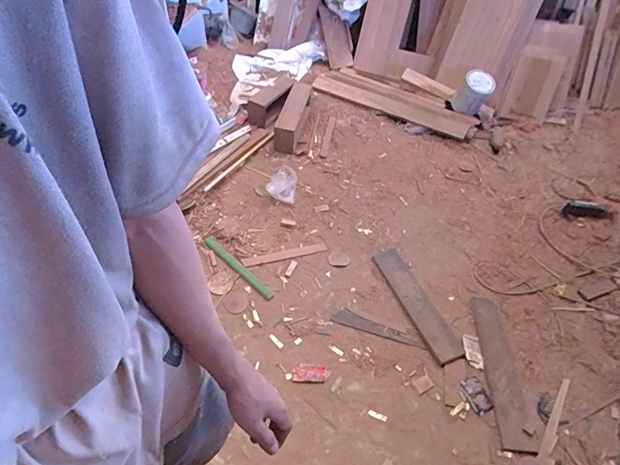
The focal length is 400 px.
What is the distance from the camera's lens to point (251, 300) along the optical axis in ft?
5.165

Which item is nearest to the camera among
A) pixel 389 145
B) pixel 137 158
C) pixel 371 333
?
pixel 137 158

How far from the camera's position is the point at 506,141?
2573 mm

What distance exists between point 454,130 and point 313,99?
876mm

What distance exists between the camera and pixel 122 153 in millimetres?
281

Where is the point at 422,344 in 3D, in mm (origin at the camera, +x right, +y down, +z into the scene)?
(418, 416, 1496)

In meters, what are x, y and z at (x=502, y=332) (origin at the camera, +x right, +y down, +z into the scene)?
(0.735, 0.383, 1.536)

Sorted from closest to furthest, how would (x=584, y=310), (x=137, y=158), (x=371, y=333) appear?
(x=137, y=158)
(x=371, y=333)
(x=584, y=310)

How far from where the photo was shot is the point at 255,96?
100.85 inches

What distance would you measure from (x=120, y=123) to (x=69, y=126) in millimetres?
31

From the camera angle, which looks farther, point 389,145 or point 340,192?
point 389,145

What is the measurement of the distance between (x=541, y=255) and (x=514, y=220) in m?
0.235

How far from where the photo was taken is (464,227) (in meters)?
1.985

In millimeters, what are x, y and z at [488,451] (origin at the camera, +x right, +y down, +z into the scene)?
(570, 700, 1281)

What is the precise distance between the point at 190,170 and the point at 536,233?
2030mm

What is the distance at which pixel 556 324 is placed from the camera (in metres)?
1.645

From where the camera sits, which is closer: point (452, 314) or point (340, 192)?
point (452, 314)

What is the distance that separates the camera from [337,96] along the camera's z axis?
8.544ft

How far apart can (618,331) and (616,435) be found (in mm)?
464

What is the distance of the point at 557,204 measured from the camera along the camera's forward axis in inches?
86.76

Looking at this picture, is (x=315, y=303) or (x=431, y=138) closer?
(x=315, y=303)

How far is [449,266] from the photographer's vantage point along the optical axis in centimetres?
178.9

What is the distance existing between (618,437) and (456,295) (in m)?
0.696
